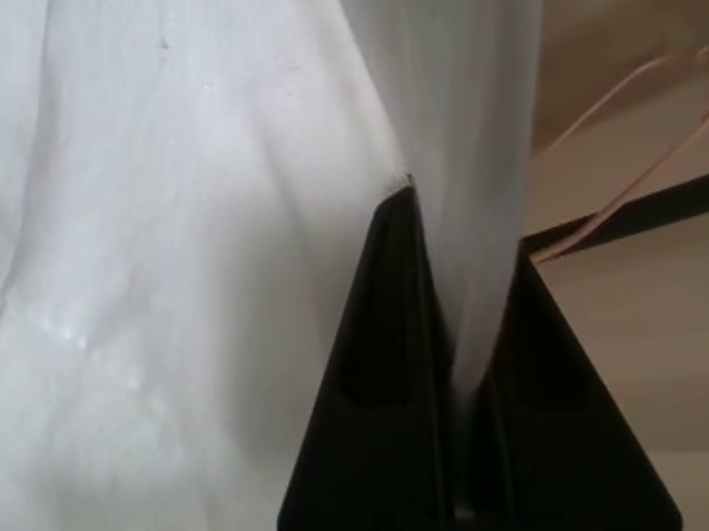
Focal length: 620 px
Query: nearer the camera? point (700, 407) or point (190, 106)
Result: Point (190, 106) is nearer the lens.
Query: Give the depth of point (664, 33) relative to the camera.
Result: 0.518 m from the camera.
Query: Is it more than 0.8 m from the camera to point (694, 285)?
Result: No
